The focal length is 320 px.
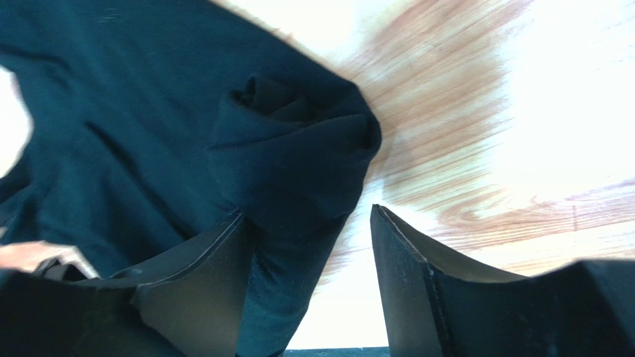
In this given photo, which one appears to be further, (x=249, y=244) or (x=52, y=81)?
(x=52, y=81)

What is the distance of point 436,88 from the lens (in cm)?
13.1

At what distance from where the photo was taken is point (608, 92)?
11.0 cm

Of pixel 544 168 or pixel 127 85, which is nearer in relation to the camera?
pixel 544 168

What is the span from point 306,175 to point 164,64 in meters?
0.107

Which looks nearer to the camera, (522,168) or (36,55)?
(522,168)

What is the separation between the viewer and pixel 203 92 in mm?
172

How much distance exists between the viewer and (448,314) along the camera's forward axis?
62 millimetres

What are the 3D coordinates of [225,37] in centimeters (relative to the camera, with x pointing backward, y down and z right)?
(-15.7, -6.9, -4.3)

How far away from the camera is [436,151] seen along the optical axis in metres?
0.140

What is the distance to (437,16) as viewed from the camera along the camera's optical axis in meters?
0.122

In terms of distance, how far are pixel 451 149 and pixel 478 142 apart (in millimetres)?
11

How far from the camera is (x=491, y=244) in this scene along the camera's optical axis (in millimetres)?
146

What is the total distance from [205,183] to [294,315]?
0.303 ft

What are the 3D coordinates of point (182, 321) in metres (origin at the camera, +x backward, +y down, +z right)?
(-0.069, 0.031, -0.029)

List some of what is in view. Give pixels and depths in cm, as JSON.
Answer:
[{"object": "t-shirt", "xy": [290, 155], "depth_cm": 12.8}]

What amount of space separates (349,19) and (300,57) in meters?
0.027

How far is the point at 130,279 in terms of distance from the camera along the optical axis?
0.068m
